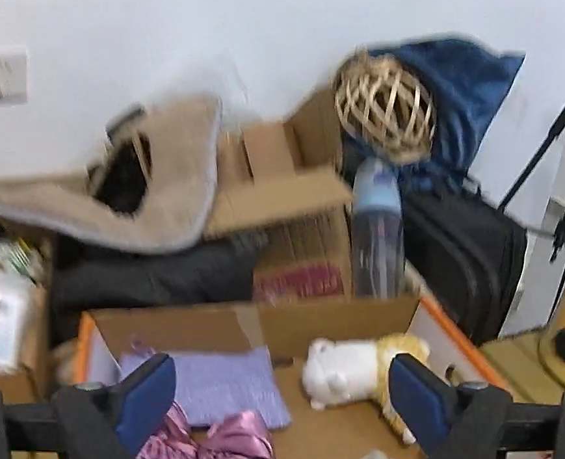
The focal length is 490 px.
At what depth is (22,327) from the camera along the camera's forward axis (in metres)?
0.339

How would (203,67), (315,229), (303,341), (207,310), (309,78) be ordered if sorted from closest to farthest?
(207,310)
(303,341)
(315,229)
(203,67)
(309,78)

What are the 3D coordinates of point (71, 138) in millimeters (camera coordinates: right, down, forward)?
(-385, -169, 821)

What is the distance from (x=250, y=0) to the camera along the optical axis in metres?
0.819

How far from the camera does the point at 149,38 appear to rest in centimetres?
79.2

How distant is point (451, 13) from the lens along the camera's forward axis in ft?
3.131

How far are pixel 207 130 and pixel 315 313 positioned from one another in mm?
308

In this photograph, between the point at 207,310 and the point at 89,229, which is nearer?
the point at 207,310

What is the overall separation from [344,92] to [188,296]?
56.9 centimetres

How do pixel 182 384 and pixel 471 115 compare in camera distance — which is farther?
pixel 471 115

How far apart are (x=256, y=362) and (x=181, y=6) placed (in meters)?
0.648

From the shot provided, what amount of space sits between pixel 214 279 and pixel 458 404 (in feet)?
1.194

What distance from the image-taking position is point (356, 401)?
42.2 cm

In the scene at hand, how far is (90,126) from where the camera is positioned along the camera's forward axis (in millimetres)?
825

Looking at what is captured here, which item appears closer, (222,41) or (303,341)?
(303,341)

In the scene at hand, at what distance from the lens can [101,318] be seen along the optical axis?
392mm

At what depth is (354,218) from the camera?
25.32 inches

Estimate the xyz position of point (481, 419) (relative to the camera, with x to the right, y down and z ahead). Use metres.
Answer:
(0.038, 0.036, 0.082)

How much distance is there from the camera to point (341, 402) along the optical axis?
405 mm

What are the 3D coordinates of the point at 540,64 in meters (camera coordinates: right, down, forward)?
(0.675, -0.439, 1.095)

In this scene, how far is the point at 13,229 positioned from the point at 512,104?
3.716ft

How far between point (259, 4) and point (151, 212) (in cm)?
50.8

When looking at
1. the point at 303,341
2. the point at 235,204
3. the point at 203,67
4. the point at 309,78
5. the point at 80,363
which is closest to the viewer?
the point at 80,363
